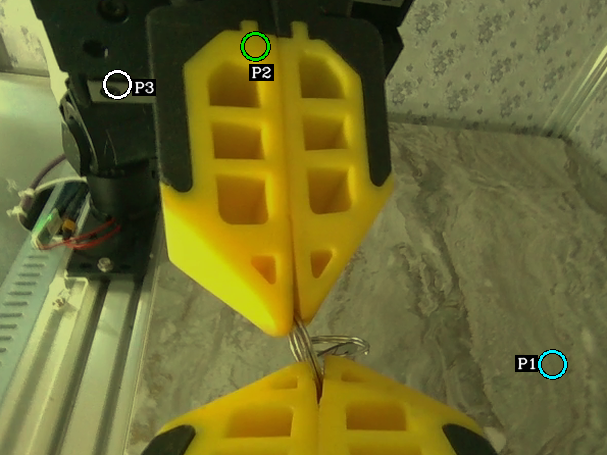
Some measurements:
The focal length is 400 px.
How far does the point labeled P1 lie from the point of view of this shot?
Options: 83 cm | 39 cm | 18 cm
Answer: 39 cm
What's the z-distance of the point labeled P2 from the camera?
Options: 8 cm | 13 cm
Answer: 8 cm
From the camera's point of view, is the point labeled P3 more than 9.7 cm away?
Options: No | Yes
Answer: Yes
